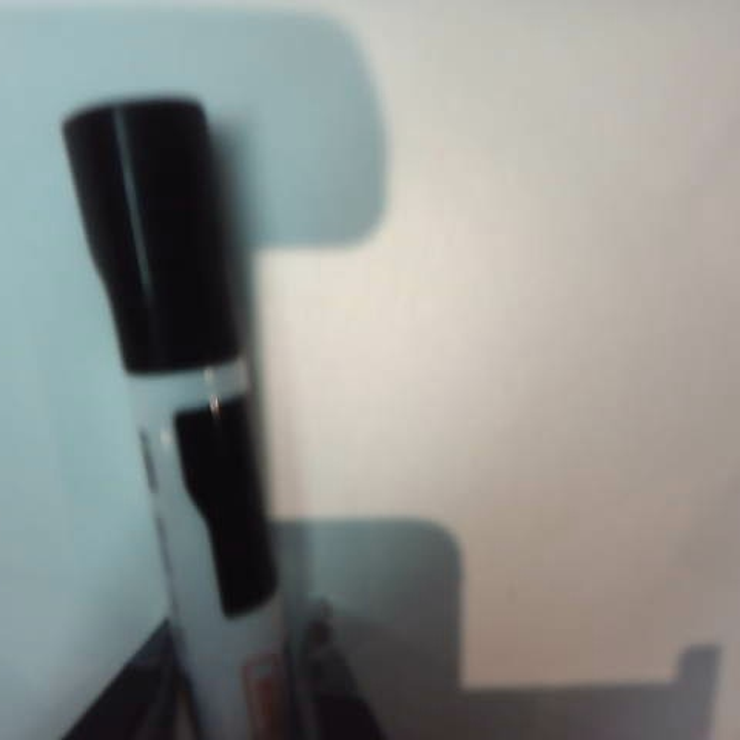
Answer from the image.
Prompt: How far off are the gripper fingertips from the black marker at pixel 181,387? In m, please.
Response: 0.039 meters.

